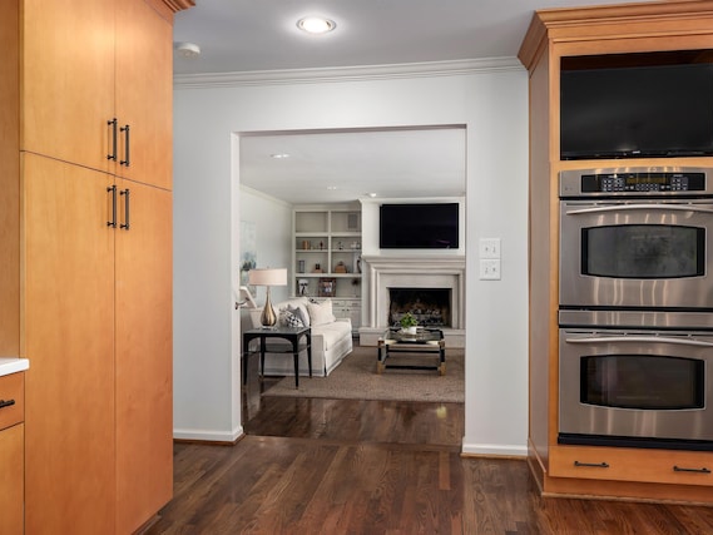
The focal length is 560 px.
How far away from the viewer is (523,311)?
11.2 ft

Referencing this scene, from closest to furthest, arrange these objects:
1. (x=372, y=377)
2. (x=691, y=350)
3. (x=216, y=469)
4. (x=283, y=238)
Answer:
(x=691, y=350) < (x=216, y=469) < (x=372, y=377) < (x=283, y=238)

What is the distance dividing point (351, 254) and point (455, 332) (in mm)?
2725

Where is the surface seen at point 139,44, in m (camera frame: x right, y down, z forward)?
(-0.90, -0.93, 2.33)

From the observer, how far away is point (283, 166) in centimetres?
659

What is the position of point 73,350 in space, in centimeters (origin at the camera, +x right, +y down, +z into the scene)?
(-97, 28, 191)

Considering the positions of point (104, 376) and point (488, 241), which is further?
point (488, 241)

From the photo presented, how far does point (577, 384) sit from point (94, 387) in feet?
7.19

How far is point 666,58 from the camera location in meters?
2.84

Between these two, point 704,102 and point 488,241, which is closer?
point 704,102

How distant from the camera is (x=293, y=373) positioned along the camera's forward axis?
6448mm

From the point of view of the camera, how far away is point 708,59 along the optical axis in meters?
2.77

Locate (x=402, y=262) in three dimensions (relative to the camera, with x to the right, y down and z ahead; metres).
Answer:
(0.78, -0.08, 9.38)

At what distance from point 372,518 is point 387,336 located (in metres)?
4.37

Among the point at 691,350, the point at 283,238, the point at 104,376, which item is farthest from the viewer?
the point at 283,238

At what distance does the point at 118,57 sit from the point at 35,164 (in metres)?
0.68

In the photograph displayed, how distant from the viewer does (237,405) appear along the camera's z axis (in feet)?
12.5

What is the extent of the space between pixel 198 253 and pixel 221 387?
35.6 inches

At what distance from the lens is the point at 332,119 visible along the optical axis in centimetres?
359

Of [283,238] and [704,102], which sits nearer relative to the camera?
[704,102]

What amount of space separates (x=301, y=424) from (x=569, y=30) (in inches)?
129

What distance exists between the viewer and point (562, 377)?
2.80m

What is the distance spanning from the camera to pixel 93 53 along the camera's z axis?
200 centimetres
